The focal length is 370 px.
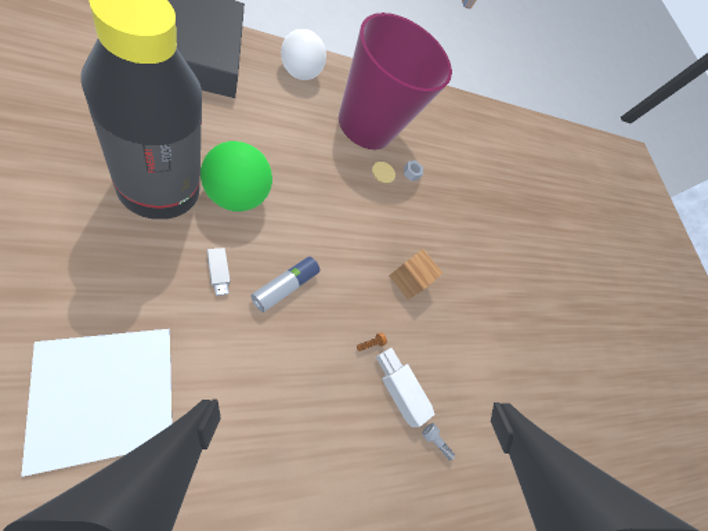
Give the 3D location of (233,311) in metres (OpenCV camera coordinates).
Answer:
(-0.079, 0.030, 0.243)

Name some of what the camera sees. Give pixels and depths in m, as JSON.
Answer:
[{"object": "battery", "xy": [285, 284], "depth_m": 0.249}, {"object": "block", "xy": [415, 274], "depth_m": 0.279}, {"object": "tile", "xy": [96, 397], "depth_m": 0.198}, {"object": "plug", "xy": [219, 270], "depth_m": 0.244}, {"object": "bolt", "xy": [374, 342], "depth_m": 0.264}, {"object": "ball", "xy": [235, 176], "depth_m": 0.234}]

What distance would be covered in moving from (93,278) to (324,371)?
0.15 meters

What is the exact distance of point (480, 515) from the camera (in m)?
0.25

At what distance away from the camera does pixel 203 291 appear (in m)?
0.24

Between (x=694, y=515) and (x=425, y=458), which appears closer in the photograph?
(x=425, y=458)

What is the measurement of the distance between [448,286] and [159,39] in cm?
25.6

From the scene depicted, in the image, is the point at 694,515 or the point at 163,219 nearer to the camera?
the point at 163,219

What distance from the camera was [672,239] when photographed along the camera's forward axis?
48.5cm

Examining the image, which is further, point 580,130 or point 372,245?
point 580,130

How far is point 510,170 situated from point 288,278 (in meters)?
0.29

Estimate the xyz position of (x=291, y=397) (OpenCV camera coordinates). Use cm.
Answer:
(-4.0, 8.4, 23.6)

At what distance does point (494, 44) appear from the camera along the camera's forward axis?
2.34m

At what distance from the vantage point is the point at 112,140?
18.4cm

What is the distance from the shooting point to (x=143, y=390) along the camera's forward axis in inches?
8.13

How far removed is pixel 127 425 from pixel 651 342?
18.61 inches

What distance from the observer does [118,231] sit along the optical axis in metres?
0.24

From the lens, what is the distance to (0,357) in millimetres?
191
